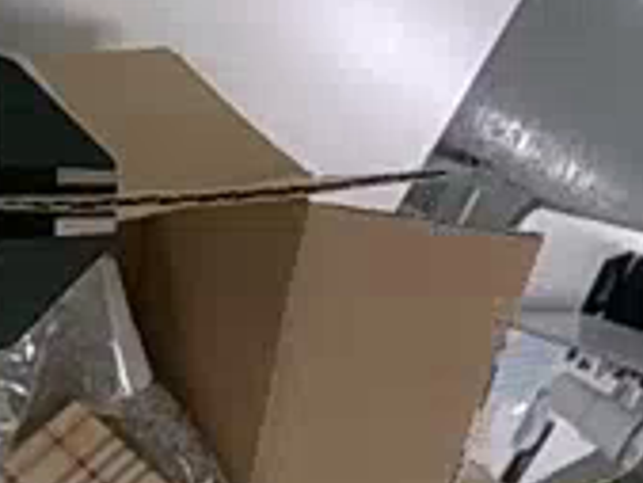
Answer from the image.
the surface at 32,481 z-depth: 30 cm.
range to the surface at 70,336: 30 cm.
the surface at 173,446 distance from lens: 32 cm.
the surface at 39,427 distance from viewpoint: 31 cm.
depth of the surface at 112,325: 30 cm.
Euclidean distance the surface at 32,481 to the surface at 70,336: 5 cm.
